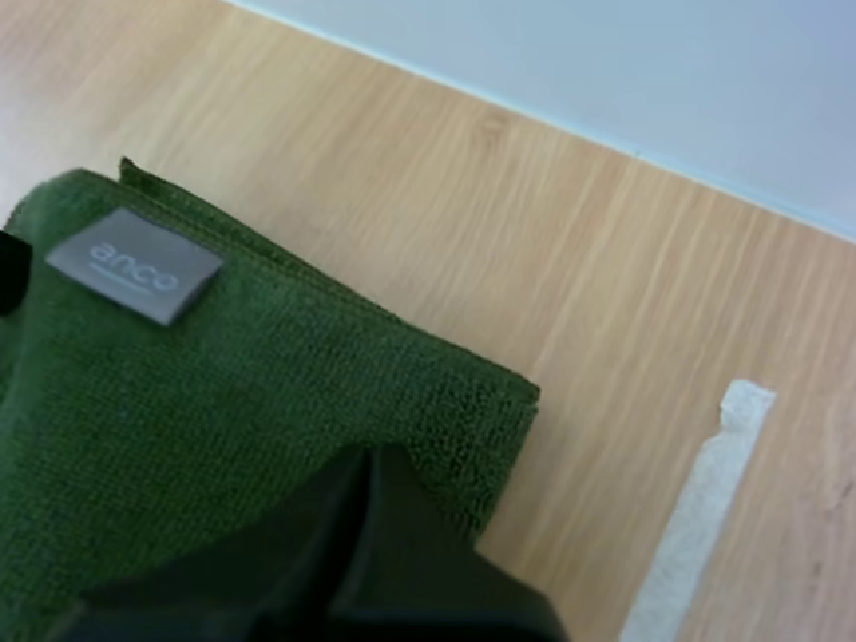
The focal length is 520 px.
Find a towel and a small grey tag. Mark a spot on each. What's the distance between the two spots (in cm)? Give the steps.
Towel: at (153, 438), depth ≈ 12.8 cm
Small grey tag: at (135, 261), depth ≈ 13.6 cm
Offset in the image plane ≈ 4.6 cm
Depth offset = 13.6 - 12.8 = 0.8 cm
Straight-line distance = √(offset in the image plane² + depth offset²) = √(4.6² + 0.8²) = 4.7 cm
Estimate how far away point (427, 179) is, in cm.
18.4
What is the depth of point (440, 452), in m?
0.121
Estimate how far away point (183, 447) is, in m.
0.127
